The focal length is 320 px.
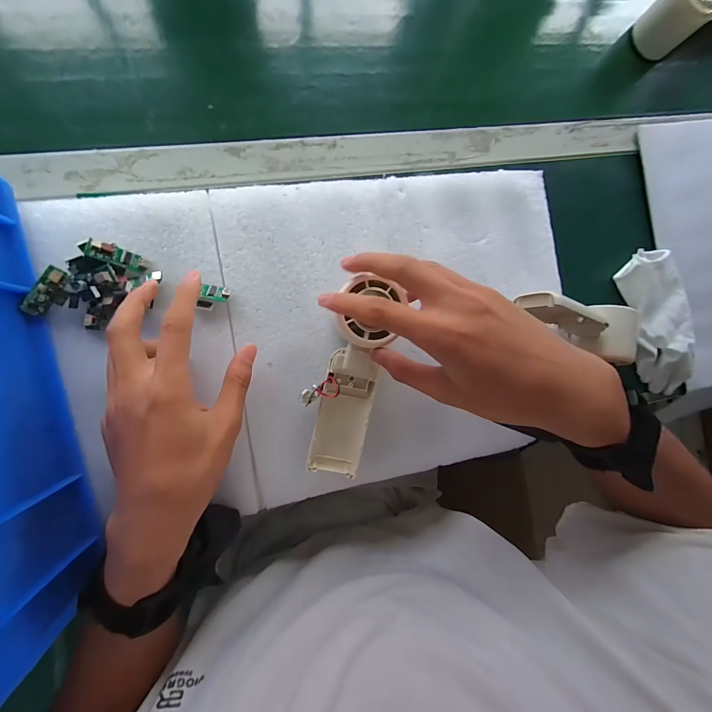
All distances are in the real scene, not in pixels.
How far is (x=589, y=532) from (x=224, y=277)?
1.178 ft

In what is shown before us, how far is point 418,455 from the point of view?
0.301 metres

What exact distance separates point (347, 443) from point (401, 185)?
0.244 metres

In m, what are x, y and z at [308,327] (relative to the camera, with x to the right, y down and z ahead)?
(-0.042, -0.025, 0.283)

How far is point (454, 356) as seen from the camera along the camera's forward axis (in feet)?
0.600

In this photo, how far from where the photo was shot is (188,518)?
0.675 ft

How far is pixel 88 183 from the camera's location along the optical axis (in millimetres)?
280

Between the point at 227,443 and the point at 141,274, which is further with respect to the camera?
the point at 141,274

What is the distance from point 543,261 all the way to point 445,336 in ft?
0.758

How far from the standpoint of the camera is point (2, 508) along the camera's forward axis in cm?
19.0

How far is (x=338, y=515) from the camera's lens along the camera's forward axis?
0.403 meters

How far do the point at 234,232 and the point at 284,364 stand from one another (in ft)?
0.391

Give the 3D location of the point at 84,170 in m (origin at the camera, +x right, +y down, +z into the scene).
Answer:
(-0.238, -0.163, 0.280)

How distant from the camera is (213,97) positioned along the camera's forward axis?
0.304m

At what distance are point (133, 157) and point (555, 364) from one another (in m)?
0.380

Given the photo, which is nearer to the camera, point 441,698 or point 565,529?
point 441,698

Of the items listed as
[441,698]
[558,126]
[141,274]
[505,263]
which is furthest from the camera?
[558,126]

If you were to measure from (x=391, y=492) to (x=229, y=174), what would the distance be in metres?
0.415

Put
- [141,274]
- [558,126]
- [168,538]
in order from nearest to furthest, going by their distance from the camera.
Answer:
1. [168,538]
2. [141,274]
3. [558,126]

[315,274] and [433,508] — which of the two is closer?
[315,274]

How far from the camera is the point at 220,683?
200 mm

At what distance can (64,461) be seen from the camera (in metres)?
0.240

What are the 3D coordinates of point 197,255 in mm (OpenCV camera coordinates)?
(-131, -83, 265)
